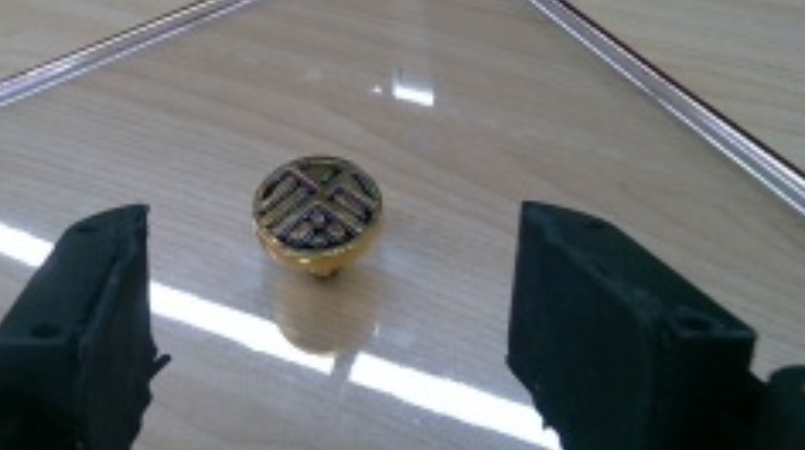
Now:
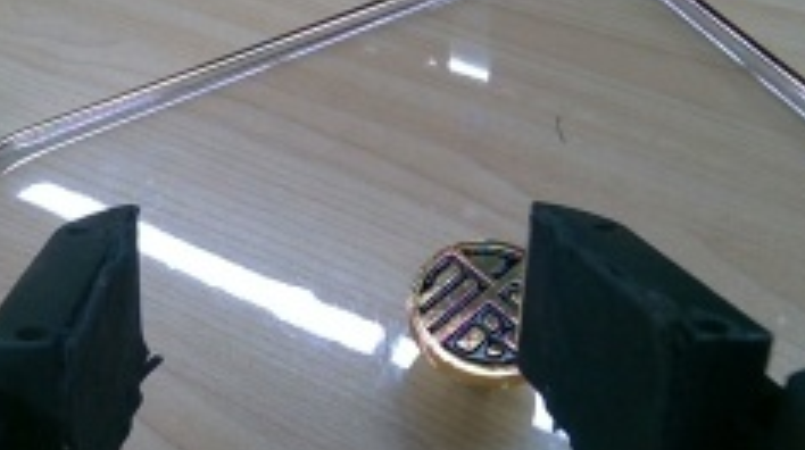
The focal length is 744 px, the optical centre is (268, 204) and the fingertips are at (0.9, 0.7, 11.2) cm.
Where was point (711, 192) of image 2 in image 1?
[522, 120]
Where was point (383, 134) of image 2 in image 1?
[250, 91]
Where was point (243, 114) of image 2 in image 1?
[129, 83]
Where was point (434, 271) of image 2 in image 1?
[273, 182]
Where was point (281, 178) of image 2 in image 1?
[161, 133]
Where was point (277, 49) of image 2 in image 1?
[159, 28]
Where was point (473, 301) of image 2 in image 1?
[304, 203]
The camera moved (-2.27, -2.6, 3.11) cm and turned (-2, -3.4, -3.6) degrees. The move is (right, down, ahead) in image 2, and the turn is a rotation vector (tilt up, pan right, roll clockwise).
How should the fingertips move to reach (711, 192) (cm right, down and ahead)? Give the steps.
Match in image 1: (522, 120)
Lens distortion: small
Corrected for the turn = (522, 120) rotated by (2, 3.4, 3.6) degrees = (579, 109)
Disparity in x = 579 - 711 = -132 px
Pixels from centre = 579 - 268 = 311 px
Depth = (focal length * move right - pixels from centre * move ahead) / disparity = (744 * (-2.27) - 311 * 3.11) / (-132) = (-1688.88 - 967.21) / (-132) = -2656.09 / (-132) = 20.1 cm
Right of the camera = (x - centre x) * depth / focal length = (711 - 268) * 20.1 / 744 = 12.0 cm
Down from the camera = (y - centre y) * depth / focal length = (192 - 204) * 20.1 / 744 = -0.3 cm
Offset = (right, down, depth) - fingertips = (12.0, -0.3, 20.1) - (0.9, 0.7, 11.2) = (11.1, -1.0, 8.9) cm
Would the fingertips close on that exact spot? no
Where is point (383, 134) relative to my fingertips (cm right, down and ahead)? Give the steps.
Match in image 1: (250, 91)
Lens distortion: small
Corrected for the turn = (250, 91) rotated by (2, 3.4, 3.6) degrees = (302, 65)
Disparity in x = 302 - 383 = -81 px
Pixels from centre = 302 - 268 = 34 px
Depth = (focal length * move right - pixels from centre * move ahead) / disparity = (744 * (-2.27) - 34 * 3.11) / (-81) = (-1688.88 - 105.74) / (-81) = -1794.62 / (-81) = 22.2 cm
Right of the camera = (x - centre x) * depth / focal length = (383 - 268) * 22.2 / 744 = 3.4 cm
Down from the camera = (y - centre y) * depth / focal length = (134 - 204) * 22.2 / 744 = -2.1 cm
Offset = (right, down, depth) - fingertips = (3.4, -2.1, 22.2) - (0.9, 0.7, 11.2) = (2.5, -2.8, 11.0) cm
Would the fingertips close on that exact spot? no
